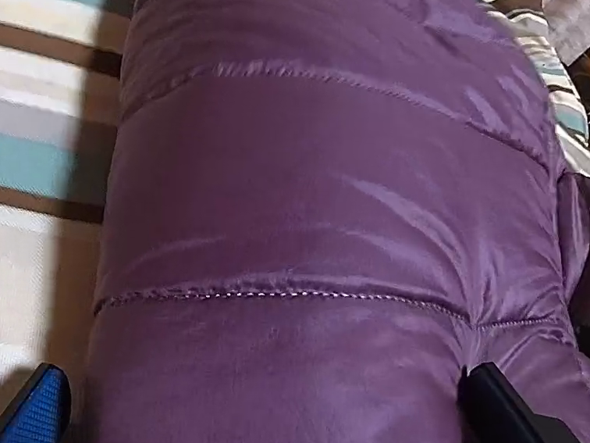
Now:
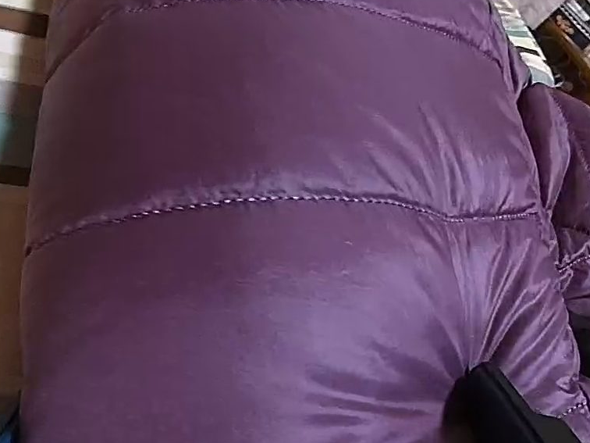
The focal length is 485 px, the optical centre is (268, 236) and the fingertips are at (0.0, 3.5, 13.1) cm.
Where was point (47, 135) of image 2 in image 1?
[121, 185]
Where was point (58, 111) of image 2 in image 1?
[135, 160]
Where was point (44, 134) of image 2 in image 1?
[119, 183]
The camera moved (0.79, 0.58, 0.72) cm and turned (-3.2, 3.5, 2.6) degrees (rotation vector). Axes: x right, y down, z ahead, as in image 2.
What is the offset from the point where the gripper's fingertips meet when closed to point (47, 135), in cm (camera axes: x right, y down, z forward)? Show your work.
Match in image 1: (121, 185)
Lens distortion: too large to triangulate
Depth ≈ 11.2 cm
Right of the camera ≈ -5.6 cm
Down from the camera ≈ -2.6 cm
From the fingertips = (right, down, depth) - fingertips = (-5.6, -2.6, 11.2) - (0.0, 3.5, 13.1) = (-5.6, -6.1, -1.9) cm
Would closing now pinch that exact spot? no
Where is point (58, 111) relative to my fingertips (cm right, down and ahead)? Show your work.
Match in image 1: (135, 160)
Lens distortion: too large to triangulate
Depth ≈ 11.2 cm
Right of the camera ≈ -5.3 cm
Down from the camera ≈ -3.2 cm
From the fingertips = (right, down, depth) - fingertips = (-5.3, -3.2, 11.2) - (0.0, 3.5, 13.1) = (-5.3, -6.7, -1.9) cm
Would closing now pinch that exact spot? no
